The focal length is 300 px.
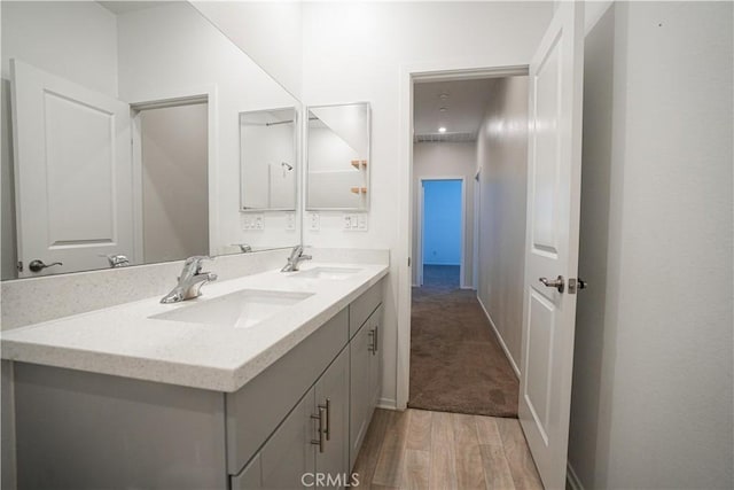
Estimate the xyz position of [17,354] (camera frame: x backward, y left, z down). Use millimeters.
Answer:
(-592, 688, 215)

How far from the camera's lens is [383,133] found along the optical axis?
1861 mm

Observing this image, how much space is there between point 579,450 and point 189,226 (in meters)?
1.83

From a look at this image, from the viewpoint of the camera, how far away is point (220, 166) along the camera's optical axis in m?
1.32

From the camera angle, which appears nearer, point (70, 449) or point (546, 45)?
point (70, 449)

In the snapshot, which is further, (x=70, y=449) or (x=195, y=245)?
(x=195, y=245)

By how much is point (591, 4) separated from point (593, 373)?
1.51 meters

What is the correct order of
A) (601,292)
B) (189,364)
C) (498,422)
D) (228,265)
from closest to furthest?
1. (189,364)
2. (601,292)
3. (228,265)
4. (498,422)

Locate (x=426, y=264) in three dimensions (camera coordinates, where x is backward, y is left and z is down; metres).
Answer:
(-9.00, -1.77, 0.58)

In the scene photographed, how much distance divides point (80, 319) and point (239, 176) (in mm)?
895

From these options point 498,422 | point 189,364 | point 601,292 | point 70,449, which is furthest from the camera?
point 498,422

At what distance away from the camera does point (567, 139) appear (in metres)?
1.12

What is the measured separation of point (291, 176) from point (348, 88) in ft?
2.15

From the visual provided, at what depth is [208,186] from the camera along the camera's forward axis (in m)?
1.25

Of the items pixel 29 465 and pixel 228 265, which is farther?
pixel 228 265

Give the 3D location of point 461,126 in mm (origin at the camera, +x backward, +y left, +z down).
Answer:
(-4805, -1513, -1888)

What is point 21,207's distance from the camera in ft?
2.19

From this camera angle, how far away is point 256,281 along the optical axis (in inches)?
52.6

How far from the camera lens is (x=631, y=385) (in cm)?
93

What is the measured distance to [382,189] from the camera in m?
1.88

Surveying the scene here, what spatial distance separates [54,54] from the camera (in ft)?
2.33

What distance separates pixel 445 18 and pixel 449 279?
17.9 ft

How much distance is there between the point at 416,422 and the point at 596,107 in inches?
70.1
